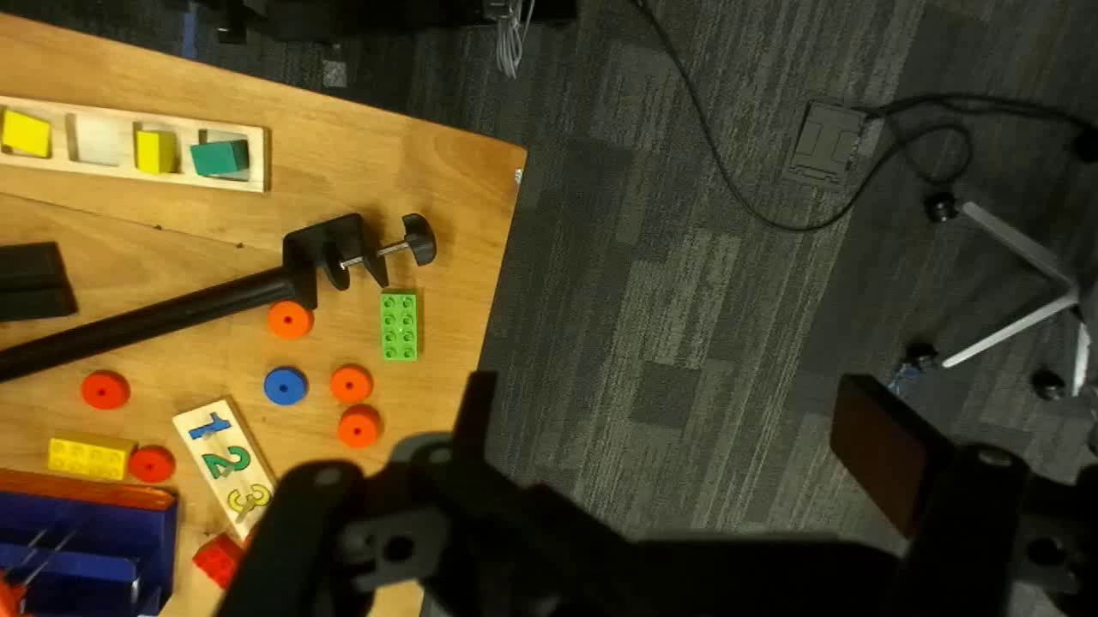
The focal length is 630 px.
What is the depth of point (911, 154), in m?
1.45
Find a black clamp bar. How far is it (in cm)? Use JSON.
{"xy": [172, 316], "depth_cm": 53.2}
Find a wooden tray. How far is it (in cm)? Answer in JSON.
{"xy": [94, 142], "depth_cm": 51.4}
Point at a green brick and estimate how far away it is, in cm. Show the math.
Position in the image: (399, 326)
Edge pixels: (400, 290), (400, 361)
Size in the image = 361 - 290 = 71 px
Physical size ≈ 6.8 cm
Distance = focal length * physical size / size in the image = 630 * 6.8 / 71 = 60.3 cm
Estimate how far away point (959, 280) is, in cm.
155.0
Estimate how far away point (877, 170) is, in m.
1.46
